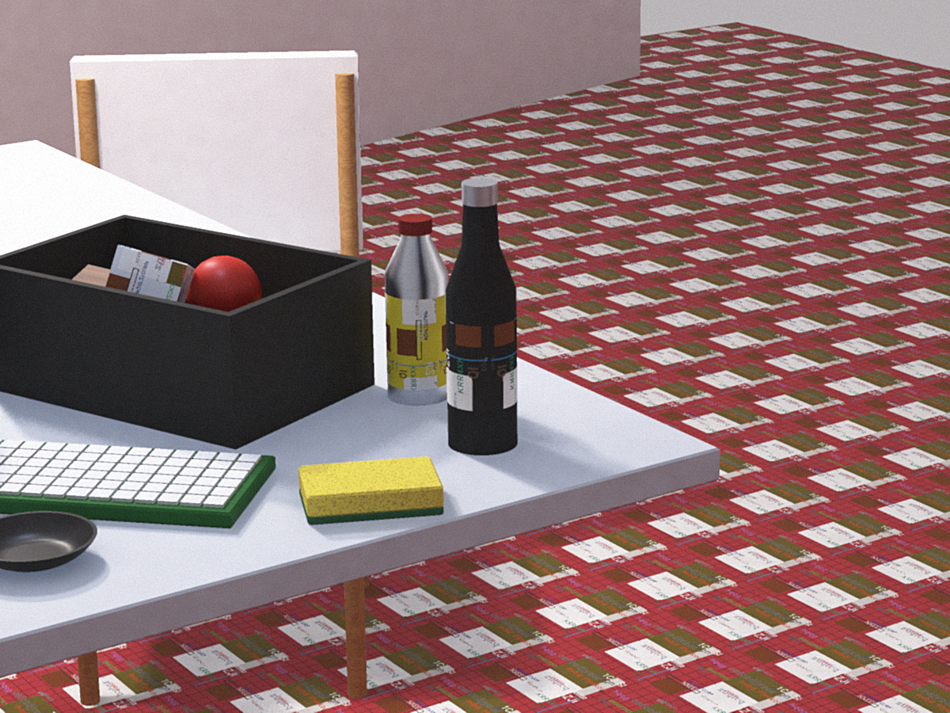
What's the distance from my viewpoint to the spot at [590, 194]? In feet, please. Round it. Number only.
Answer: 20
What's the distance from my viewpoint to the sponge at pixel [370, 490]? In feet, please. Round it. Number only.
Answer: 6
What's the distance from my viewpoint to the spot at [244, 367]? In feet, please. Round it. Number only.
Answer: 7
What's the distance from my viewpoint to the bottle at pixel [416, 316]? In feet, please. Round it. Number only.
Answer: 7
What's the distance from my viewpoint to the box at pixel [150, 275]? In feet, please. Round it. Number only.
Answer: 7
